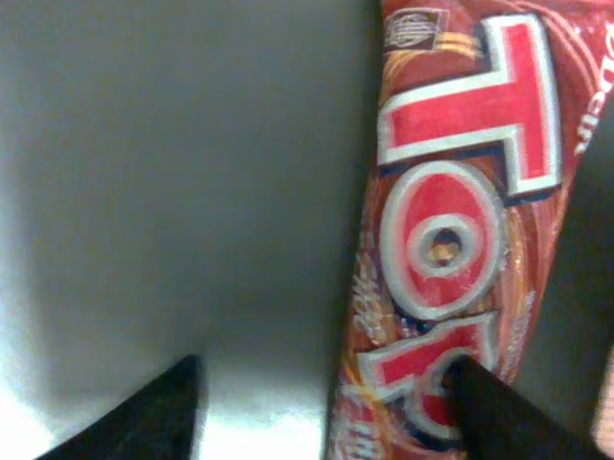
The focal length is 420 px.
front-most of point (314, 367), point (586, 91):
Point (586, 91)
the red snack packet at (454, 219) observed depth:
8 centimetres
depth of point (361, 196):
10 centimetres
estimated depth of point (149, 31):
8 centimetres
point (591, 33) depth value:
8 centimetres
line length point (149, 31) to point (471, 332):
9 centimetres
